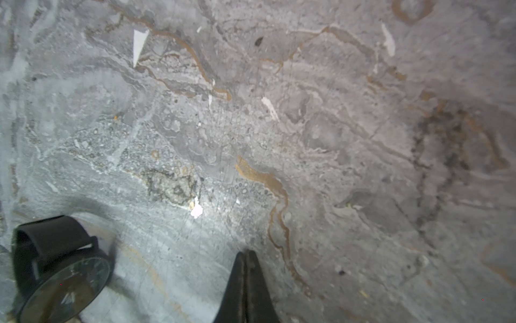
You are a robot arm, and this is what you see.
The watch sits 0.096 meters from the gripper's fingertips.
